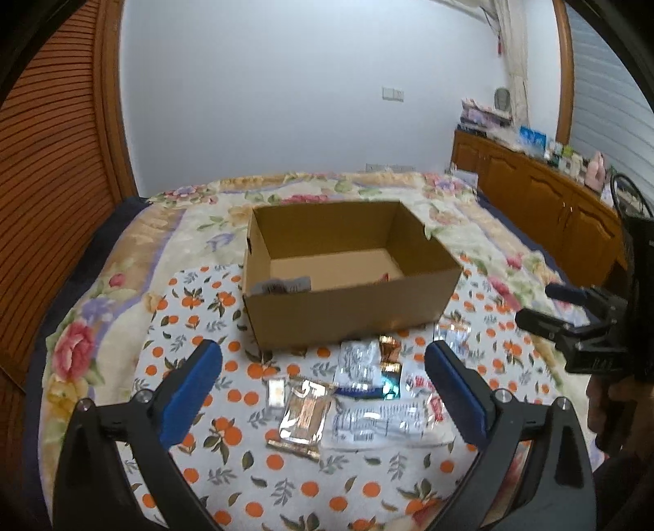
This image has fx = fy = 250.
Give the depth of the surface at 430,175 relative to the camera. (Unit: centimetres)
~107.3cm.

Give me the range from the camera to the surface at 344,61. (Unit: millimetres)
~1264mm.

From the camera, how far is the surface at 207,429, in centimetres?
~25.4cm.

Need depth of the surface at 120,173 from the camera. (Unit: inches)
~48.8in.

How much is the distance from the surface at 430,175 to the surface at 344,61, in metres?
~1.062m.

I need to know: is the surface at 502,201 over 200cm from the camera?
No.

